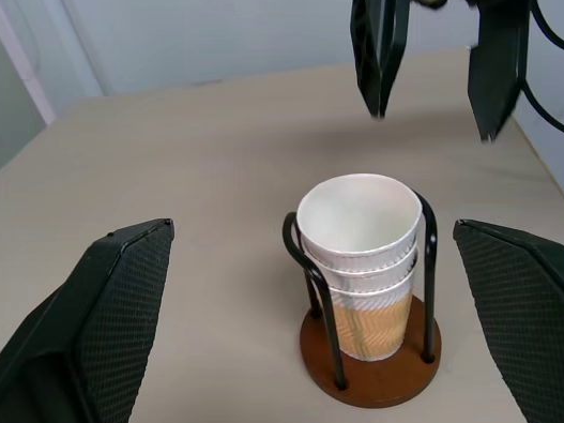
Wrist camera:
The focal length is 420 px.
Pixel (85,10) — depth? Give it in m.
0.832 m
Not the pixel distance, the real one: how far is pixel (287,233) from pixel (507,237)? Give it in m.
0.167 m
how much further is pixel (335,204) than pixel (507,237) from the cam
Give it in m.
0.193 m
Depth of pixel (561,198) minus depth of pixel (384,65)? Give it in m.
0.242 m
